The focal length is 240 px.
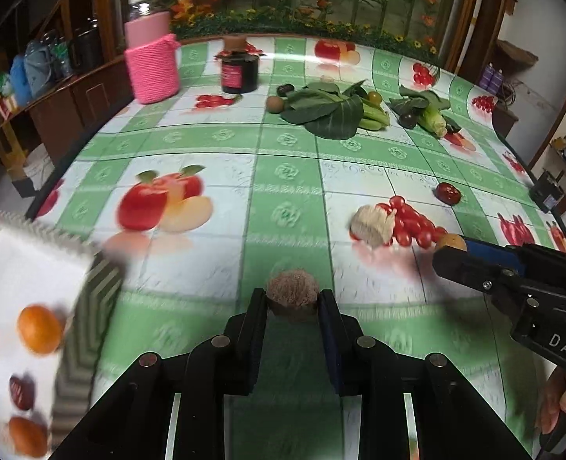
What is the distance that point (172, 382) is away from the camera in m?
0.063

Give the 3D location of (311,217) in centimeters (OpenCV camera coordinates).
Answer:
(2.1, -0.9, 17.9)

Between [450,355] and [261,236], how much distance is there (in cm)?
15.8

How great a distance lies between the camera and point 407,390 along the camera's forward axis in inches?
2.37

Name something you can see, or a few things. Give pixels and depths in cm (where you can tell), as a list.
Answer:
- bok choy (432,115): 28.1 cm
- pink knitted jar (151,68): 25.3 cm
- red date (448,192): 19.3 cm
- rough brown round fruit (292,291): 11.2 cm
- white tray (28,282)
- dark jar (240,72): 28.8 cm

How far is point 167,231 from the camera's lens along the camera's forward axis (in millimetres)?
163

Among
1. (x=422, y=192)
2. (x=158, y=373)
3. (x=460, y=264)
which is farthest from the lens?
(x=422, y=192)

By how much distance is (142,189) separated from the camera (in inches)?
7.40

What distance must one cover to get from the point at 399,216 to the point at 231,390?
17.9 centimetres

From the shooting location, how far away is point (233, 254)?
0.156m

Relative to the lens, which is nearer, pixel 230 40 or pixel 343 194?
pixel 343 194

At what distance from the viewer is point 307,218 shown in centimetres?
17.9

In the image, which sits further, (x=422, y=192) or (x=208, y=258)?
(x=422, y=192)

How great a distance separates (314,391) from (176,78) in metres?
0.422

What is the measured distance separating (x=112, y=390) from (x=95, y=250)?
0.088 meters

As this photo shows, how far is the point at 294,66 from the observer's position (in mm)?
386

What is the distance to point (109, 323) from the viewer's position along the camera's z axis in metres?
0.118

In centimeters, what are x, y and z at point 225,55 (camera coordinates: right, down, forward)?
(-8.8, -25.8, 28.3)
